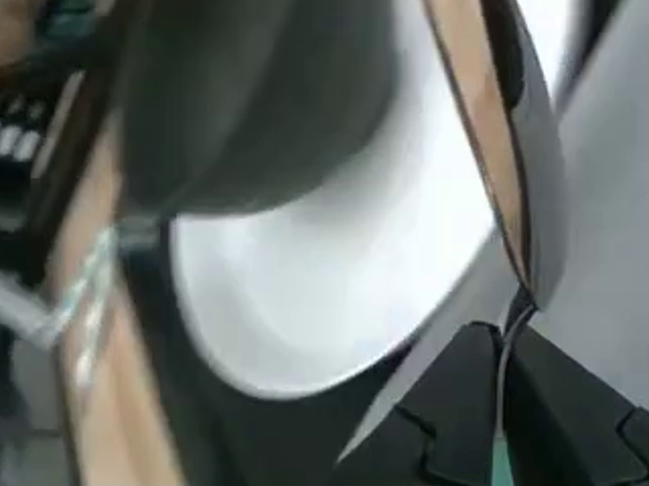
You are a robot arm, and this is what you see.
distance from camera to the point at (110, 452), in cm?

Roughly 46.2 centimetres from the viewpoint.

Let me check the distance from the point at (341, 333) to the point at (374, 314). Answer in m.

Close to 0.020 metres.

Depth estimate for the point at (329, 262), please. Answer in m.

The point at (329, 262) sits about 0.288 metres away.

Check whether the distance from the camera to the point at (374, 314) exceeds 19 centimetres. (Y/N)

Y.

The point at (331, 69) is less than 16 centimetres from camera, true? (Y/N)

N.

